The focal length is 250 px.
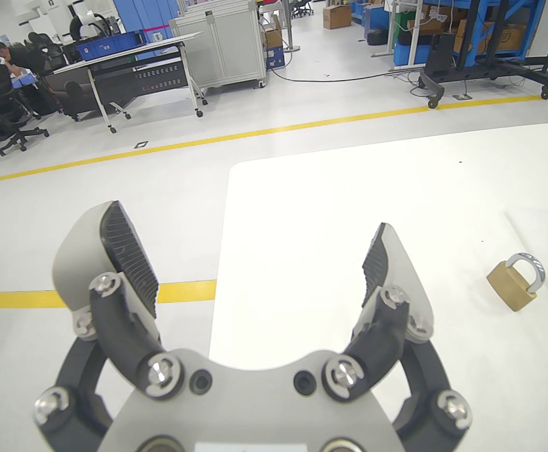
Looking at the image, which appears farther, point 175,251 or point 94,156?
point 94,156

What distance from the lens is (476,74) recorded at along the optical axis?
79.83 inches

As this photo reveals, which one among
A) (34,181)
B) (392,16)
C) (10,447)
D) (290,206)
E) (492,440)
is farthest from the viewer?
(392,16)

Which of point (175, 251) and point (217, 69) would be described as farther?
point (217, 69)

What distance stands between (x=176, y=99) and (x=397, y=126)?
8.468 feet

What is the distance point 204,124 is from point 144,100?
5.140 feet

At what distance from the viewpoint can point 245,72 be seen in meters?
2.74

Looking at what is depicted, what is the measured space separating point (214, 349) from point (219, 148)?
190.2 cm

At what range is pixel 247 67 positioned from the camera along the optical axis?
106.68 inches

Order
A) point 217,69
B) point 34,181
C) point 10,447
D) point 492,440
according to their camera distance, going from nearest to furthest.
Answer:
1. point 492,440
2. point 10,447
3. point 34,181
4. point 217,69

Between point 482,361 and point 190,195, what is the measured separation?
1610mm

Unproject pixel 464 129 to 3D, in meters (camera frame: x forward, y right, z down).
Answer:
(1.701, 1.325, -0.664)

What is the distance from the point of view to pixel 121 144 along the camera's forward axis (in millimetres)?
2291

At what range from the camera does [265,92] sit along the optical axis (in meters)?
2.70

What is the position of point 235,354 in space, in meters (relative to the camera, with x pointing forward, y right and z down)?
(0.268, -0.041, 0.138)

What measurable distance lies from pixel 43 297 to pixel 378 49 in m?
4.51

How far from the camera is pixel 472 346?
0.25 metres

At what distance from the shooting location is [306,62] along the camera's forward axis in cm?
333.8

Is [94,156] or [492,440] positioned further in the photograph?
[94,156]

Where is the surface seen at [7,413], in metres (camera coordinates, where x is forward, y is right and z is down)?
(0.862, -1.092, 0.783)

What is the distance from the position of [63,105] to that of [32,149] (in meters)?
0.74

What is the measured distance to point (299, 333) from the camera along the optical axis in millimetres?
275

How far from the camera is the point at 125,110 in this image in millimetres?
2994
